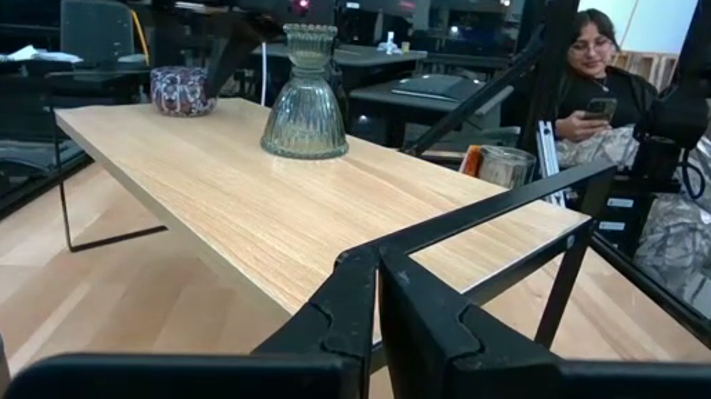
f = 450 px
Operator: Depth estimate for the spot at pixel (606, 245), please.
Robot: 22.9 inches
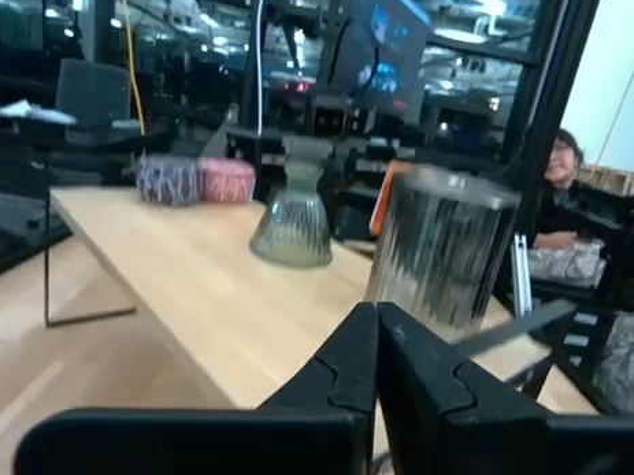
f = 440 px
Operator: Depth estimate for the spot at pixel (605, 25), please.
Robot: 129.9 inches
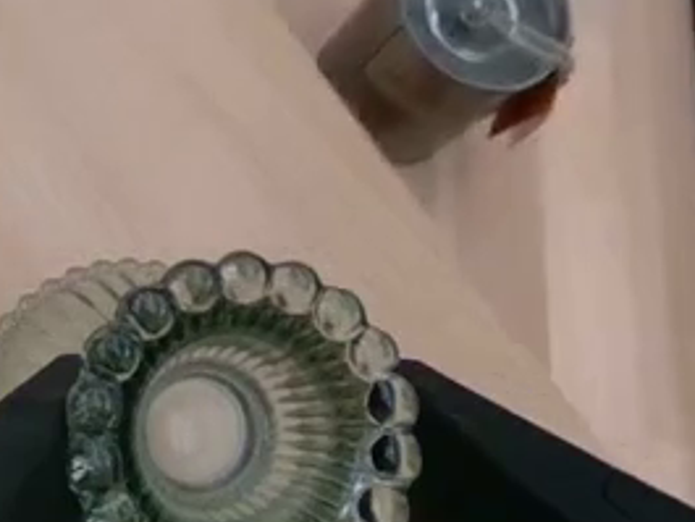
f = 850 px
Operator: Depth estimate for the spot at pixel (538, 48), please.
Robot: 14.1 inches
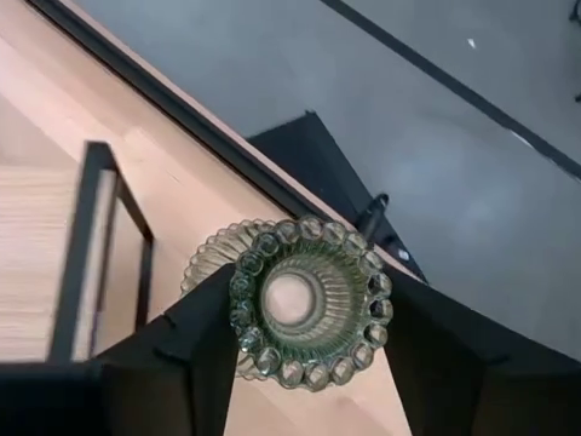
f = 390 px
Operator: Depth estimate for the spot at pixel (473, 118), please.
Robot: 64.2 inches
